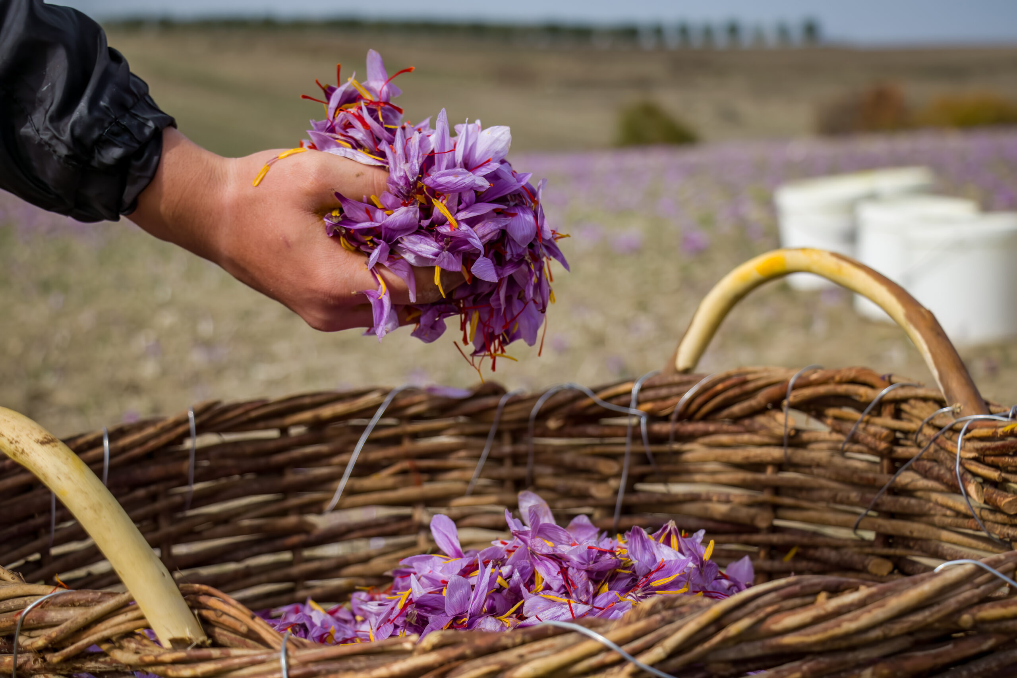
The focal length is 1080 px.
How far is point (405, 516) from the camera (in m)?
0.87
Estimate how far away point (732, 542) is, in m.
0.81
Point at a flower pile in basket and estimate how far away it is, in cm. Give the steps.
Position in the image: (522, 582)
Edges: (265, 614), (745, 557)
Apparent size = √((745 − 265)² + (614 − 557)²) = 483 px
Real size ≈ 29.7 cm
Depth = focal length × real size / apparent size = 1080 × 29.7 / 483 = 66.4 cm
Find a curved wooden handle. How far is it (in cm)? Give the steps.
Position in the image: (848, 280)
Edges: (714, 289), (952, 344)
Apparent size = √((952 − 714)² + (344 − 289)²) = 244 px
Real size ≈ 16.6 cm
Depth = focal length × real size / apparent size = 1080 × 16.6 / 244 = 73.5 cm
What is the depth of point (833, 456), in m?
0.79
